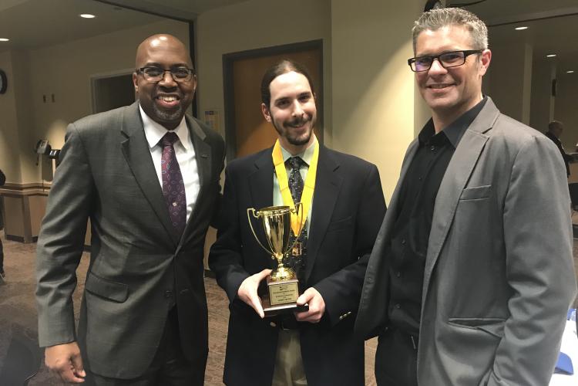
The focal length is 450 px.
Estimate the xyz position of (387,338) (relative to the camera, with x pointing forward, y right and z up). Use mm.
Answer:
(1428, 315, -466)

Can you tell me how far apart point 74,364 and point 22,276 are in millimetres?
4340

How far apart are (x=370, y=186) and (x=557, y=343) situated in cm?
71

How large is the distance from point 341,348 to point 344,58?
250 centimetres

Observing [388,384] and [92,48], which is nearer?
[388,384]

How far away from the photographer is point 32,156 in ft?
20.4

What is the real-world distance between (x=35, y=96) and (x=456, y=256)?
21.2 ft

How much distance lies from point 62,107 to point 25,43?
2.85ft

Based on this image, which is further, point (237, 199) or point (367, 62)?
point (367, 62)

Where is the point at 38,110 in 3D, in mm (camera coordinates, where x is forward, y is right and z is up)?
(6129, -3452, 1130)

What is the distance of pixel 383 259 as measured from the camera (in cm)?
139

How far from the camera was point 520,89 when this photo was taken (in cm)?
635

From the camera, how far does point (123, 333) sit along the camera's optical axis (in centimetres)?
144

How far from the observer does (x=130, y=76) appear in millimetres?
5316

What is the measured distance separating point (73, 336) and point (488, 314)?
4.08 feet

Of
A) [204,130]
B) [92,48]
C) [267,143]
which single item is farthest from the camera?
[92,48]

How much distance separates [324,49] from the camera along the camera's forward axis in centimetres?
376

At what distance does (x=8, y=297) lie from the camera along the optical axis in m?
4.47

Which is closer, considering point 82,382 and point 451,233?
point 451,233

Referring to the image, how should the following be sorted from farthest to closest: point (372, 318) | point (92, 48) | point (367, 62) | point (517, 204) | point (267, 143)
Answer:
1. point (92, 48)
2. point (267, 143)
3. point (367, 62)
4. point (372, 318)
5. point (517, 204)

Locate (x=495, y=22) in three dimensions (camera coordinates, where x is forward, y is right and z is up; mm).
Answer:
(4492, 2087, 1722)

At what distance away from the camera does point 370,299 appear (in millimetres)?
1395

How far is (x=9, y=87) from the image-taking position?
582 centimetres
